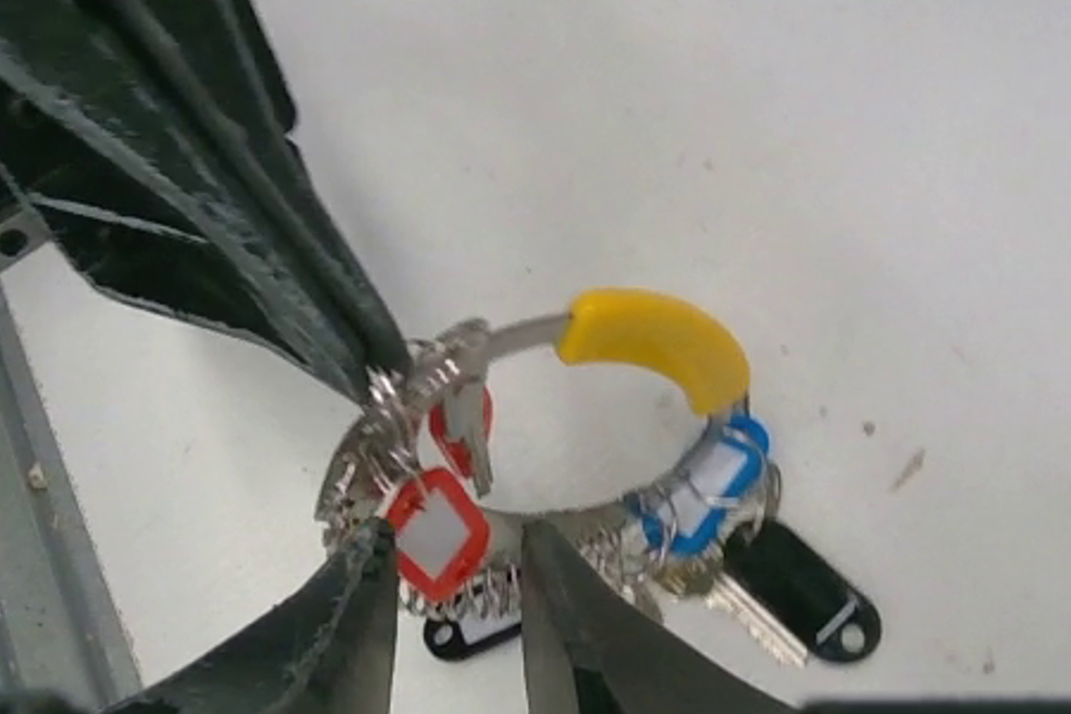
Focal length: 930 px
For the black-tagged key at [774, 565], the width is 0.8 in.
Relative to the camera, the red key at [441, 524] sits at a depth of 6.8 in.
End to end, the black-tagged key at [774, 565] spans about 1.7 in.
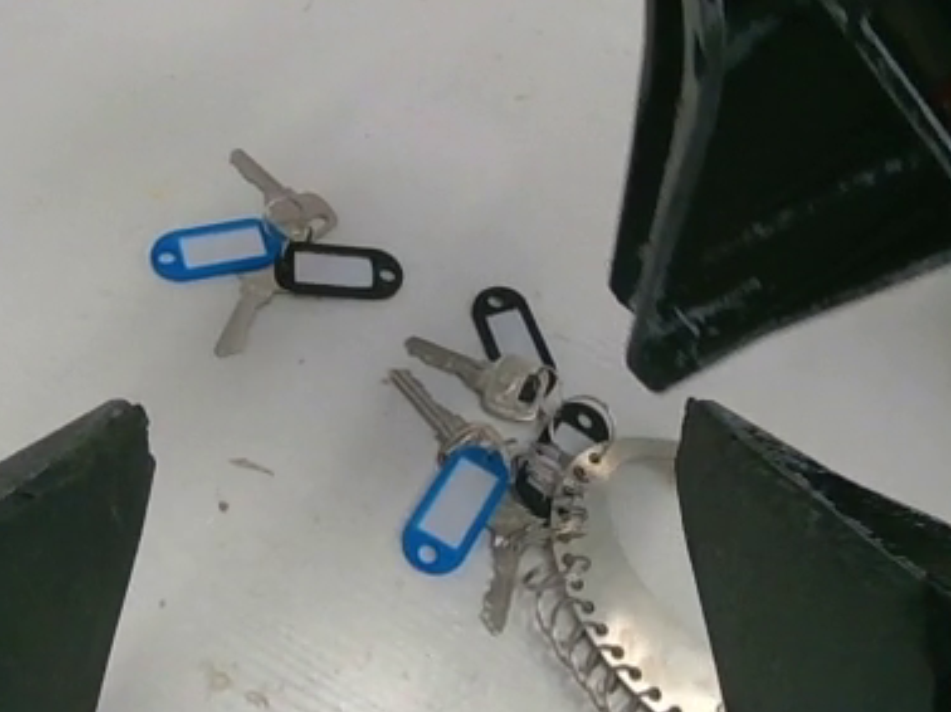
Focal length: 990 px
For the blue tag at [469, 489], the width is 0.9 in.
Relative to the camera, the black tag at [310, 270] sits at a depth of 14.4 in.
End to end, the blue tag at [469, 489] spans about 1.9 in.
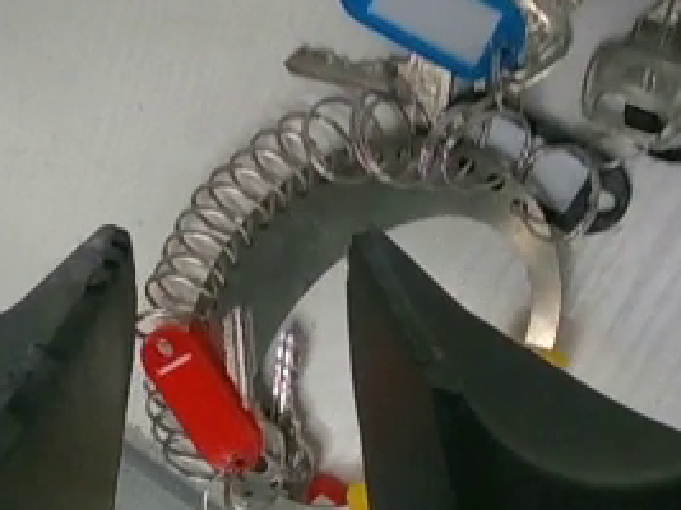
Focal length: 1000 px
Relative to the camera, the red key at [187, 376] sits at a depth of 11.5 in.
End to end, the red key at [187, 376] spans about 1.9 in.
